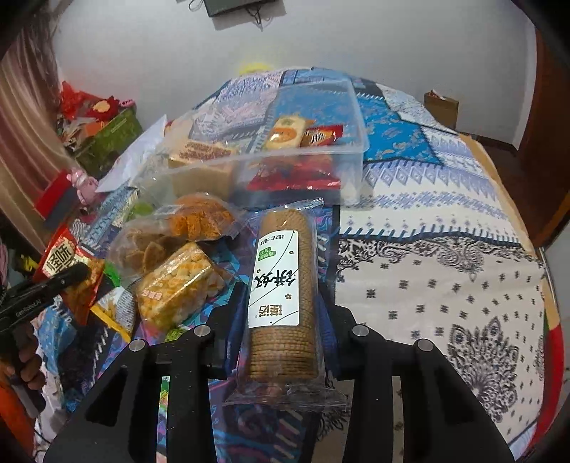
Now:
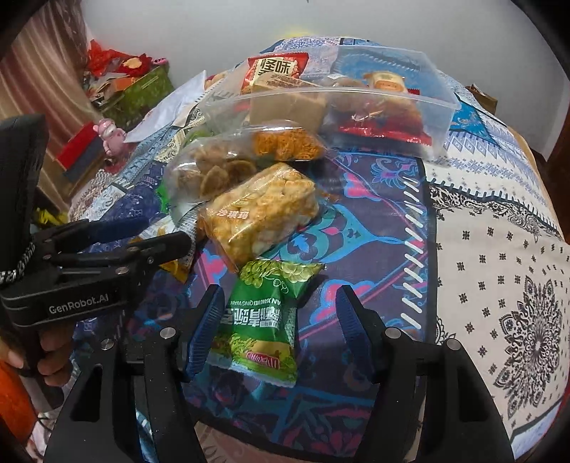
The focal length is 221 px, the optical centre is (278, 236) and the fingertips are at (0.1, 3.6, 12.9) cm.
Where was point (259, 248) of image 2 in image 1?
[178, 319]
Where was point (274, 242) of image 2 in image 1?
[189, 313]
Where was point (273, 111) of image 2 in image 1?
[190, 185]
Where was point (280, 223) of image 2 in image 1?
[189, 299]
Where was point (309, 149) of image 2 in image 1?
[214, 227]
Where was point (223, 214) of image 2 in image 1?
[145, 294]
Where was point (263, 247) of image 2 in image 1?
[181, 318]
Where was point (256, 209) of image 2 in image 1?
[166, 291]
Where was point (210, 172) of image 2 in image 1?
[148, 248]
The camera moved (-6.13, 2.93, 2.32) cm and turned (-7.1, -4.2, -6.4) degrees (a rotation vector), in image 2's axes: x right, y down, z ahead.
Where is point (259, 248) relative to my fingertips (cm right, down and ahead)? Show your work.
In image 1: (178, 319)
Lens distortion: too large to triangulate
Depth ≈ 13.9 cm
Right of the camera = (x - centre x) * depth / focal length = (259 - 278) * 13.9 / 221 = -1.2 cm
Down from the camera = (y - centre y) * depth / focal length = (248 - 236) * 13.9 / 221 = 0.8 cm
Offset = (right, down, depth) - fingertips = (-1.2, 0.8, 13.9) - (0.1, 3.6, 12.9) = (-1.3, -2.8, 1.0) cm
Between the fingers? no
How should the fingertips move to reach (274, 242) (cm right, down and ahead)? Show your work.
In image 1: (189, 313)
Lens distortion: too large to triangulate
Depth ≈ 14.3 cm
Right of the camera = (x - centre x) * depth / focal length = (274 - 278) * 14.3 / 221 = -0.3 cm
Down from the camera = (y - centre y) * depth / focal length = (242 - 236) * 14.3 / 221 = 0.4 cm
Offset = (right, down, depth) - fingertips = (-0.3, 0.4, 14.3) - (0.1, 3.6, 12.9) = (-0.4, -3.2, 1.4) cm
Between the fingers? no
